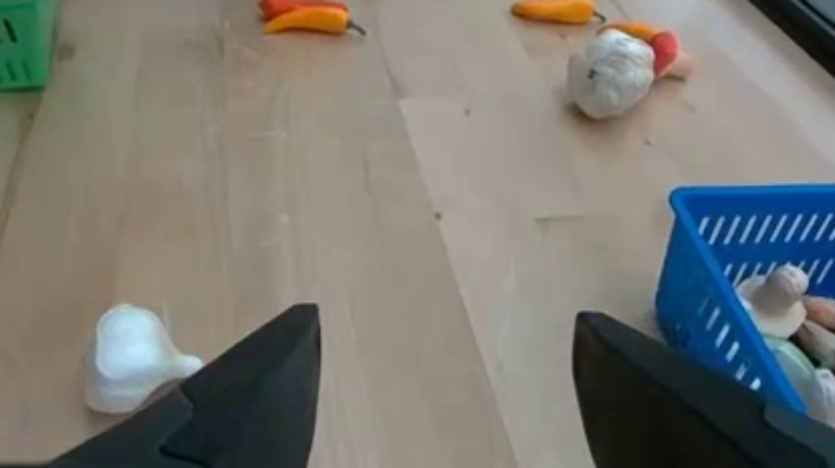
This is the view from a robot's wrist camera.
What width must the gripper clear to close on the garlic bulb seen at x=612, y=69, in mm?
approx. 46 millimetres
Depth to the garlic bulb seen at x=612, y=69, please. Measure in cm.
approx. 34.6 centimetres
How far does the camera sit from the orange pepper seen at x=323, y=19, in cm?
approx. 40.0 centimetres
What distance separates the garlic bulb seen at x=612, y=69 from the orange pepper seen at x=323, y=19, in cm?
approx. 17.4 centimetres
